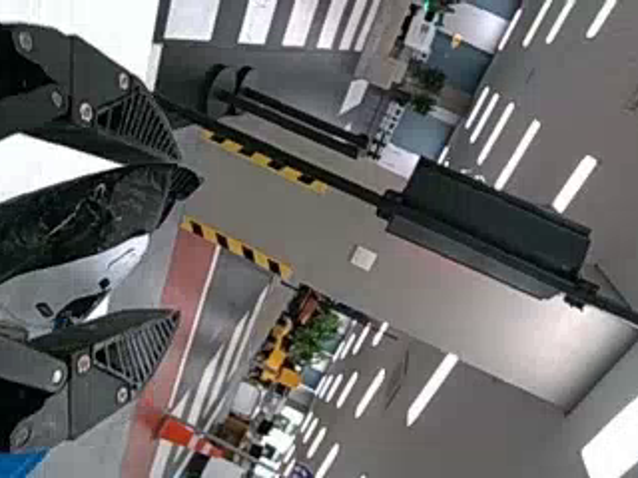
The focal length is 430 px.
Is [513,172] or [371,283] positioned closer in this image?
[371,283]

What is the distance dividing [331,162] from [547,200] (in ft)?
9.724

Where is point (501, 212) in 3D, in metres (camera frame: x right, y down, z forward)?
(0.707, -0.105, 1.664)

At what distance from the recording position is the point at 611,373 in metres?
2.403

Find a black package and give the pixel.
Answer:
[58, 220]

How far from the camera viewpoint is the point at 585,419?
242.7 centimetres

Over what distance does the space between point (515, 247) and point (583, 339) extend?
1195mm

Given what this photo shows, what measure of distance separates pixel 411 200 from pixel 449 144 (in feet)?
29.740

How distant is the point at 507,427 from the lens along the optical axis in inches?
123.21

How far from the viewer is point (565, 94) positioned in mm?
5435

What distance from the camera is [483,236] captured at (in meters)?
1.653

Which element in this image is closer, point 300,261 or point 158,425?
point 300,261

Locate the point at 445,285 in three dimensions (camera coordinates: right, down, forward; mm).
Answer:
(747, 276, 2541)

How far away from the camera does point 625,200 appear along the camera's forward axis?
307.8 cm

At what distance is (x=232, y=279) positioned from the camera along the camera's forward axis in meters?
4.767

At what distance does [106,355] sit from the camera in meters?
0.185

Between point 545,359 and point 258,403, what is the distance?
731.9 cm

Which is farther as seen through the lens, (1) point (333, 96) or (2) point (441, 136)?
(2) point (441, 136)
